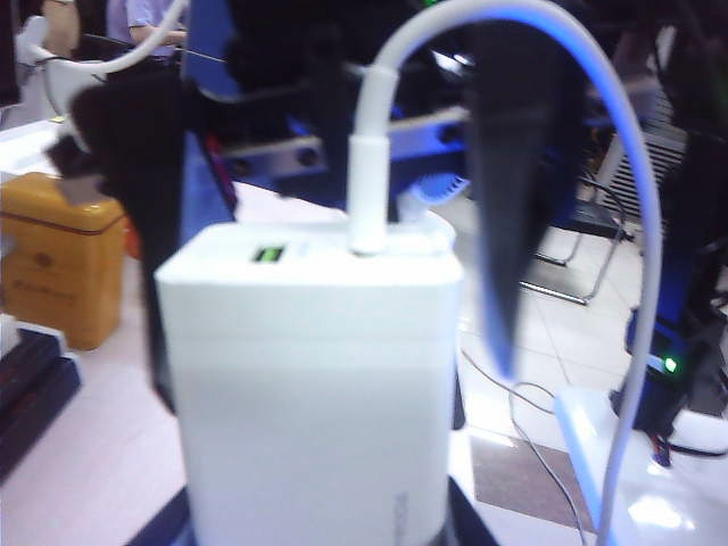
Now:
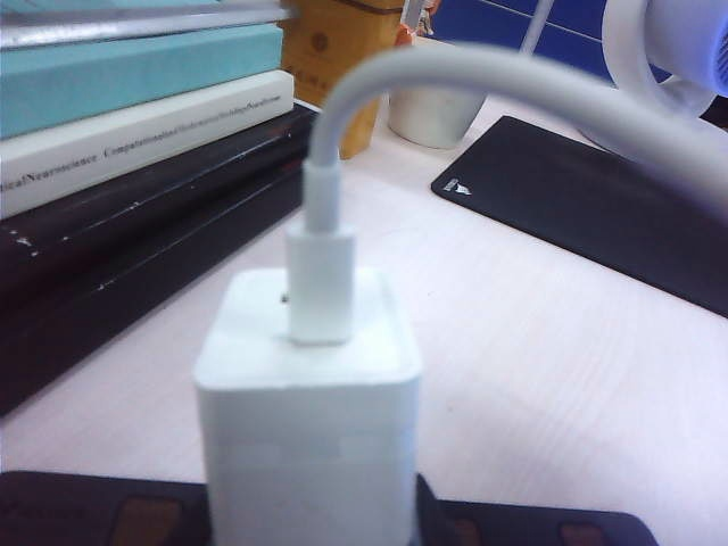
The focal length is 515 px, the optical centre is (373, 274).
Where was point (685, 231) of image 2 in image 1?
hidden
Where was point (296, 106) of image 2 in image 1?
[23, 334]
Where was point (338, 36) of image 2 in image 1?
[60, 255]
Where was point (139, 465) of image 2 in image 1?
out of view
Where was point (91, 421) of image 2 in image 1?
out of view
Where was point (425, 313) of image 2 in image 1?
hidden
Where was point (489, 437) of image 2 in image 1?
out of view
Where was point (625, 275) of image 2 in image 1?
hidden
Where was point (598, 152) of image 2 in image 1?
hidden
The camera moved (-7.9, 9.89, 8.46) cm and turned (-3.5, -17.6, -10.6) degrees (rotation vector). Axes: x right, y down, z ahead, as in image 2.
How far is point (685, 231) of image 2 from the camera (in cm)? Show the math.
Same point in image 1: hidden, so can't triangulate
Depth ≈ 48.6 cm
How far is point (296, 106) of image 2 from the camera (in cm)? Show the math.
Same point in image 1: (23, 334)
Lens distortion: small
Corrected for the turn = (23, 334) rotated by (3.5, 17.6, 10.6) degrees = (218, 253)
Shift in y = 253 - 106 = 147 px
Pixels from centre = 253 - 274 = -21 px
Depth = (focal length × move down - pixels from centre × move ahead) / shift = (515 × 9.89 - (-21) × 8.46) / 147 = (5093.35 - (-177.66)) / 147 = 5271.01 / 147 = 35.9 cm
